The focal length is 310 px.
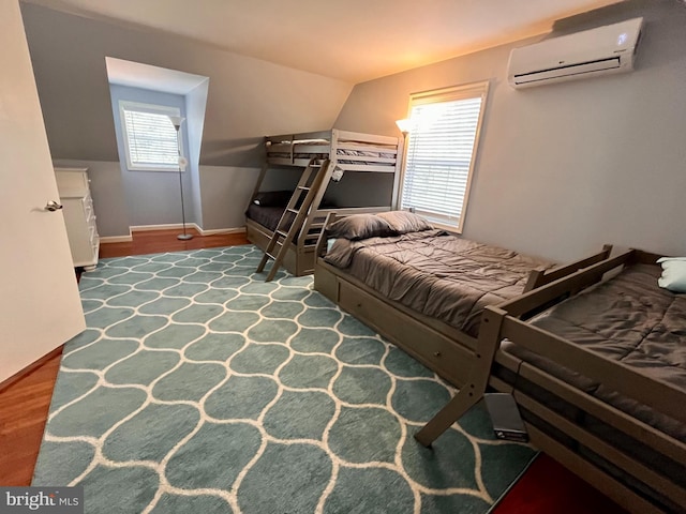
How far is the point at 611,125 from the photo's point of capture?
2.28m

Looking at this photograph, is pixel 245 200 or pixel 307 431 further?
pixel 245 200

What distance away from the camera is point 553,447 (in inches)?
44.3

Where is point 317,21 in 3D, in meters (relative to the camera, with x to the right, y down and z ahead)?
(-0.21, -1.96, 2.54)

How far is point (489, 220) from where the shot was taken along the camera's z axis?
312 cm

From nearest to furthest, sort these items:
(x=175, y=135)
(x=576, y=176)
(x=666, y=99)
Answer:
(x=666, y=99)
(x=576, y=176)
(x=175, y=135)

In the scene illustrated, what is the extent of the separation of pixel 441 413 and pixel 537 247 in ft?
6.82

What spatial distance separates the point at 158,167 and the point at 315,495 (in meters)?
5.40

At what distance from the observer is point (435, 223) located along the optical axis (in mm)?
3652

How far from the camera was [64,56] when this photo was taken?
2959mm

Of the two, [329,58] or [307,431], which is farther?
[329,58]

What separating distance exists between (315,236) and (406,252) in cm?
130

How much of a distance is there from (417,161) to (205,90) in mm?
2823

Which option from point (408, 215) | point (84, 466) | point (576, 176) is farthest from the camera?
point (408, 215)

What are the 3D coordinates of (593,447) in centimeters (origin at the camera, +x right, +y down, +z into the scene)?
(82, 62, 100)

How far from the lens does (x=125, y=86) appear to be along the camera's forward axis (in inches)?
177

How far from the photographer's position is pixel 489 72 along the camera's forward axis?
2.91 m

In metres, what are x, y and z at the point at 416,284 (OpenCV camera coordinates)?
(0.50, 0.19, 2.08)

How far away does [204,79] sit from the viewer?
3799mm

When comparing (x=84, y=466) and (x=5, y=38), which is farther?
(x=5, y=38)

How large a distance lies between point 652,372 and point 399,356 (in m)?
1.33

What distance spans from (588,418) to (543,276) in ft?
2.40

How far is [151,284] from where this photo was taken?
3156 mm
